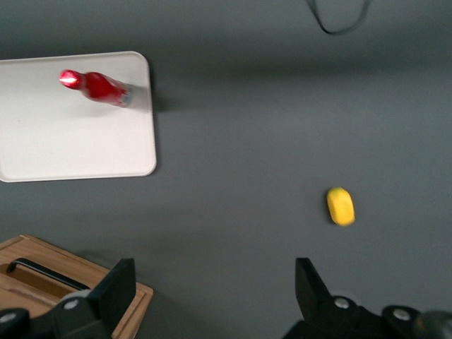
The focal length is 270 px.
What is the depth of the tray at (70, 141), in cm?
59.0
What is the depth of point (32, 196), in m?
0.626
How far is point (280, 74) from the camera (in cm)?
57.7
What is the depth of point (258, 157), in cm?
60.0
